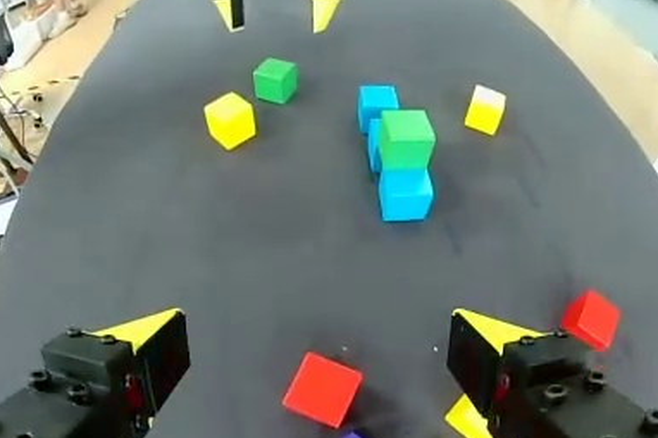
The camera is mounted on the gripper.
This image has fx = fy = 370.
<question>Towing the red cube near x=322, y=390 and the green cube near x=276, y=78 away from the lens together, is the green cube near x=276, y=78 the trailing one?</question>
<answer>no</answer>
<question>Would the yellow cube near x=229, y=118 sit on the right once the photo is rotated through 180 degrees?</question>
<answer>yes</answer>
